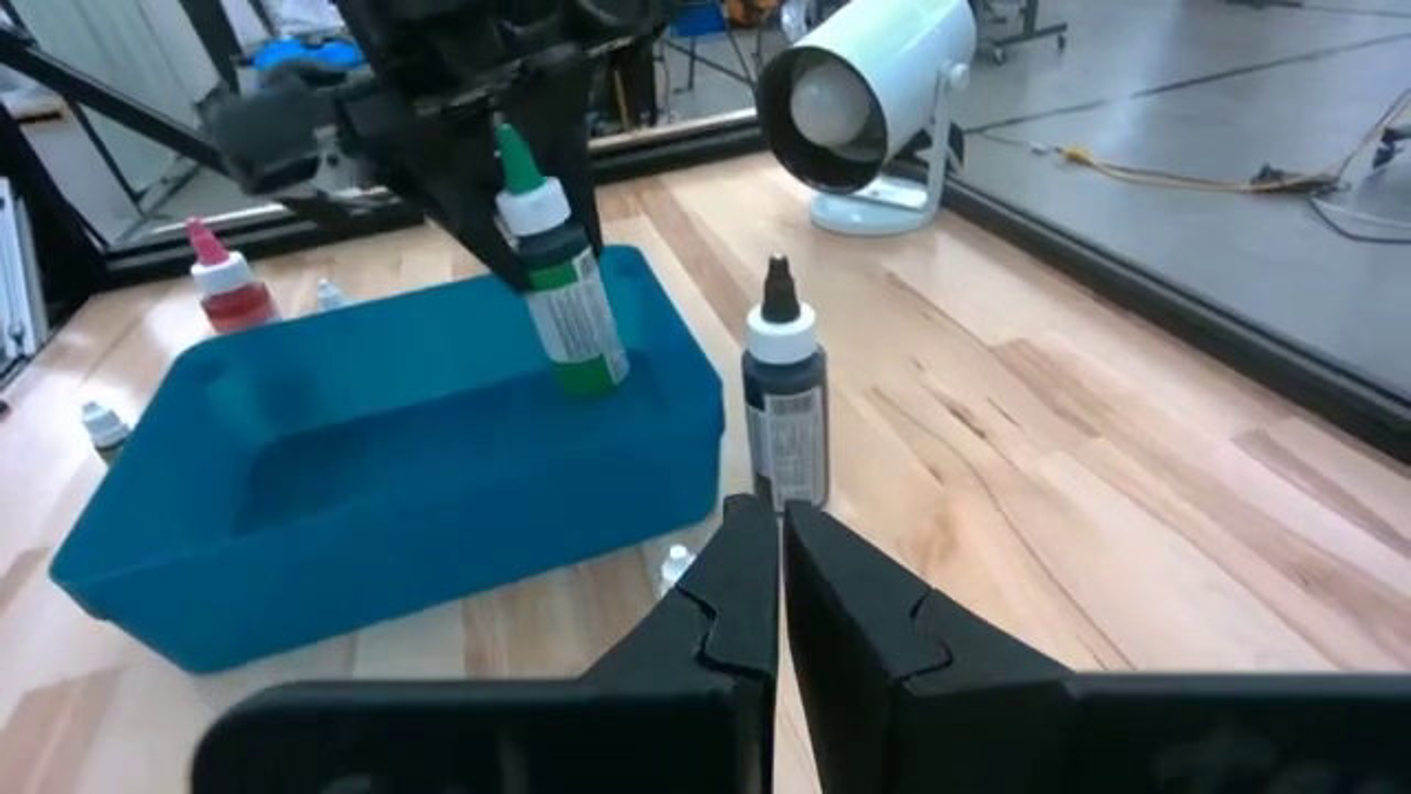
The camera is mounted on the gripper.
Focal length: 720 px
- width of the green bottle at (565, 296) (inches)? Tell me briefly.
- In reality, the green bottle at (565, 296) is 1.1in wide.
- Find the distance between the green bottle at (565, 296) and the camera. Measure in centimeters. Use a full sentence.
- Seen from the camera, the green bottle at (565, 296) lies at a depth of 30.4cm.
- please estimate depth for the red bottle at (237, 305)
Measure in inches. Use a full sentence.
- The red bottle at (237, 305) appears at a camera distance of 16.0in.
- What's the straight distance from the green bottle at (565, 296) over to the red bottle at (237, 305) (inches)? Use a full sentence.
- A straight line from the green bottle at (565, 296) to the red bottle at (237, 305) would be 9.2in long.
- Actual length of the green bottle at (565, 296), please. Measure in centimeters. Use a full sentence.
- The maximum extent of the green bottle at (565, 296) is roughly 12.3cm.
